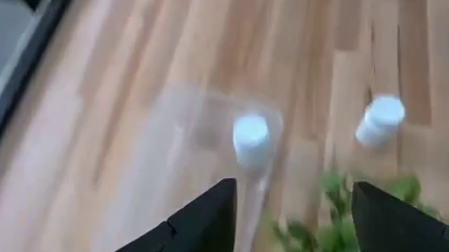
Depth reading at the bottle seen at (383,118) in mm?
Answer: From where the picture was taken, the bottle seen at (383,118) is about 363 millimeters away.
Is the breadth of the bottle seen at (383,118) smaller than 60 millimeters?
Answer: Yes
